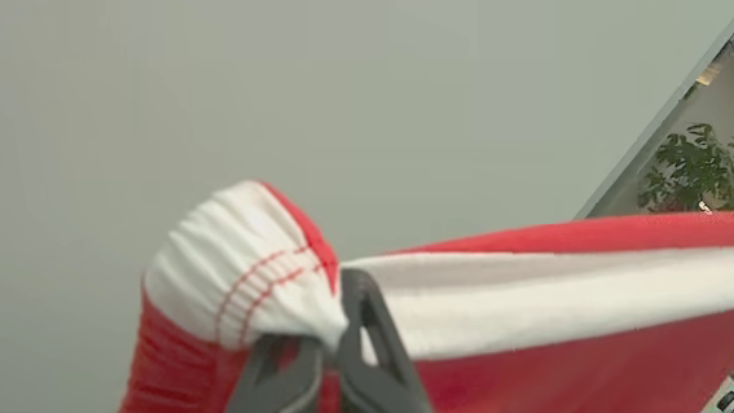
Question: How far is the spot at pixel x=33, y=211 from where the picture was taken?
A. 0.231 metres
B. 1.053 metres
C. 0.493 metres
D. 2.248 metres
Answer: C

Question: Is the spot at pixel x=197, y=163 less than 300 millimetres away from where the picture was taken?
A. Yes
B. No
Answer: B

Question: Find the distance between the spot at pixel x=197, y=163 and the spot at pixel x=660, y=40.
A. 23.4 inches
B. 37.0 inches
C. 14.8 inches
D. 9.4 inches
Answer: A

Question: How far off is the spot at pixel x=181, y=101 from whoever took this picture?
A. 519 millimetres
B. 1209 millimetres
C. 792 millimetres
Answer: A

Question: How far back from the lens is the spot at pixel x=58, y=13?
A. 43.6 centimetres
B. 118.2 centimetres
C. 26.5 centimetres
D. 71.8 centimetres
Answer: A

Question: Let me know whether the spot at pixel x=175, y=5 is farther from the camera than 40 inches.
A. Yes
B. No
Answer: B

